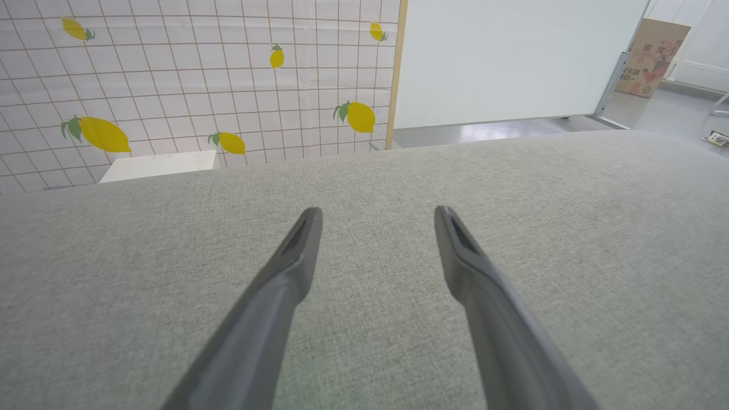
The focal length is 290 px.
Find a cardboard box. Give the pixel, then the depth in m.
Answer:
[652,57], 1.855 m

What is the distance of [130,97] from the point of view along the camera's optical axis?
582mm

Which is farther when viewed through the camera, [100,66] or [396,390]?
[100,66]

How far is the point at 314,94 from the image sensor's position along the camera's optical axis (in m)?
0.701

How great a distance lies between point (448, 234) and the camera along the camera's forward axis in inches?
3.54

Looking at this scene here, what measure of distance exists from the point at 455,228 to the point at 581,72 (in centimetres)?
150.2

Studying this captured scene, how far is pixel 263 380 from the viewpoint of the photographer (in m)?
0.062

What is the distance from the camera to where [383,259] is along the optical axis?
160 mm

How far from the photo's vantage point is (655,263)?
0.557 feet

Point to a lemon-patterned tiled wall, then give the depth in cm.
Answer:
[186,83], 60.1 cm

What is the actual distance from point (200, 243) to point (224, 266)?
27mm

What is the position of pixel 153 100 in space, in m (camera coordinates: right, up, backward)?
(-0.458, 0.227, -0.601)

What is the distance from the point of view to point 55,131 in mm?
574

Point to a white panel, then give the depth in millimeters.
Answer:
[507, 54], 991 millimeters

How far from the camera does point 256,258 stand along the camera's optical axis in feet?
0.516

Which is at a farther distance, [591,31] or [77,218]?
[591,31]

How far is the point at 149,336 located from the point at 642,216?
1.060ft

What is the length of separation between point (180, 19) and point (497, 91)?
1.037 meters

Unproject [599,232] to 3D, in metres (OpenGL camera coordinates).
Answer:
(0.162, -0.019, -0.191)

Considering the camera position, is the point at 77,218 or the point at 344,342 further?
the point at 77,218
